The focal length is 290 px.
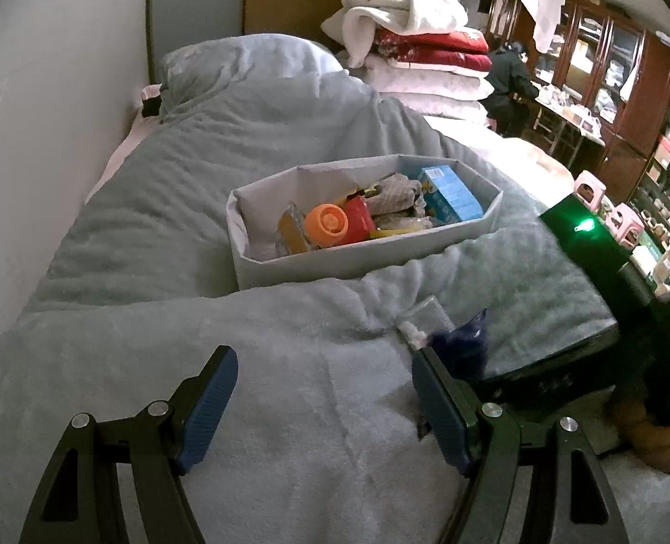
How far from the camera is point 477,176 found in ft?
1.036

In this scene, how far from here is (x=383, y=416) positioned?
0.151m

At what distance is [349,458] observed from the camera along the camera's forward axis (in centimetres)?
13.1

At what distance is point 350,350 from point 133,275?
19.5cm

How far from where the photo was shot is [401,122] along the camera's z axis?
0.415 meters

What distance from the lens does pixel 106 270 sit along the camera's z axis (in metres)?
0.214

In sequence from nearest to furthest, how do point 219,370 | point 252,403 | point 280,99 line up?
point 219,370 < point 252,403 < point 280,99

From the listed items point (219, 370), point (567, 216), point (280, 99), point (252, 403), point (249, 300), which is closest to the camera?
point (219, 370)

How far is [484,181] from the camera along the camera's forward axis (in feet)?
1.015

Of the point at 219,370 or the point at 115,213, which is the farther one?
the point at 115,213

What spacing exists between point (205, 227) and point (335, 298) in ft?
0.510

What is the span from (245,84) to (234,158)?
7.19 inches

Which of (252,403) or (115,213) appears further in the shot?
(115,213)

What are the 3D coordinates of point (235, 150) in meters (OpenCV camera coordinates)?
(-0.126, -0.157, 0.342)

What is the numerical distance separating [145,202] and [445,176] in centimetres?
33.5

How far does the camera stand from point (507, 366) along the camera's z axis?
0.181 m

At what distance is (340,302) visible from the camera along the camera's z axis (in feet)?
0.645

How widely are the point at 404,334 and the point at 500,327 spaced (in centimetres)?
8.1

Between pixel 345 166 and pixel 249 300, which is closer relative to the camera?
pixel 249 300

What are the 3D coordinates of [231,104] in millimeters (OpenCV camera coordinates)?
(-154, -253, 375)

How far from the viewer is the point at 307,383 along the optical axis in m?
0.156

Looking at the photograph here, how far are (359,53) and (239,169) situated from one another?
56.6 centimetres

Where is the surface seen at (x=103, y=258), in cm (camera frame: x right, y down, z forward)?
(-22.4, -1.4, 22.1)
